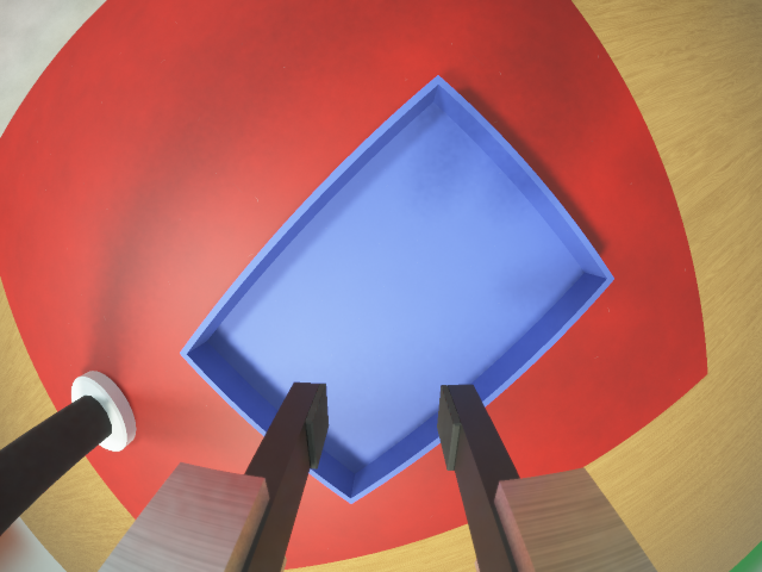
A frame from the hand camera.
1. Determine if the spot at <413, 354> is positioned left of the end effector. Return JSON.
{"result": false}
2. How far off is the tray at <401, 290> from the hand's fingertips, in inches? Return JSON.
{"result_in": 5.2}
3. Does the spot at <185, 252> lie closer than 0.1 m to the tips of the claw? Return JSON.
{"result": false}
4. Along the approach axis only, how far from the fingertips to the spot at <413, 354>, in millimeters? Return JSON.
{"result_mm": 131}
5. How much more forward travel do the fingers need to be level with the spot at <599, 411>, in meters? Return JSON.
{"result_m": 0.127}
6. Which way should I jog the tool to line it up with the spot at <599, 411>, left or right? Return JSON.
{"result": "right"}
